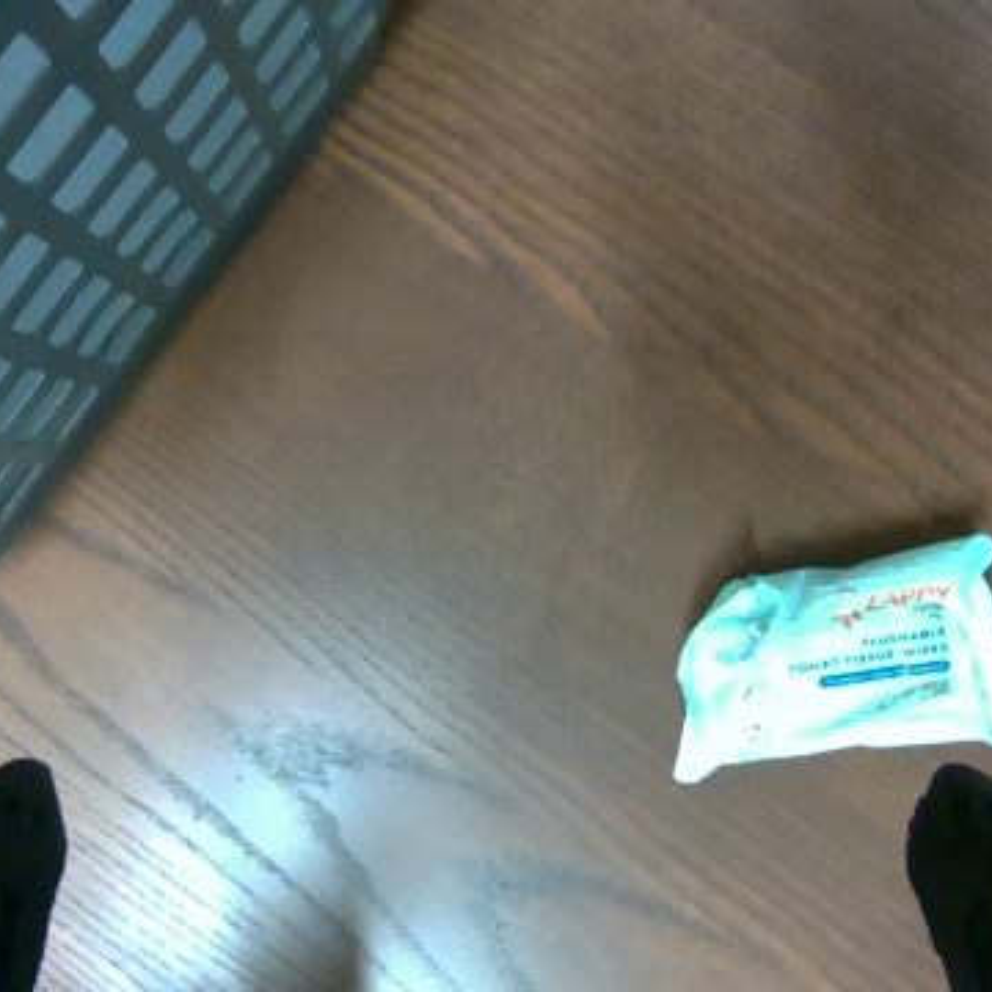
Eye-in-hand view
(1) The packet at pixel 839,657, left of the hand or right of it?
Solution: Right
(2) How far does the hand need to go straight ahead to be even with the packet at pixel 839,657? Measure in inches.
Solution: 7.7 inches
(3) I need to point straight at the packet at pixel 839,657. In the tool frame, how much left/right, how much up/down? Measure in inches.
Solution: Right: 5.2 inches and down: 4.8 inches
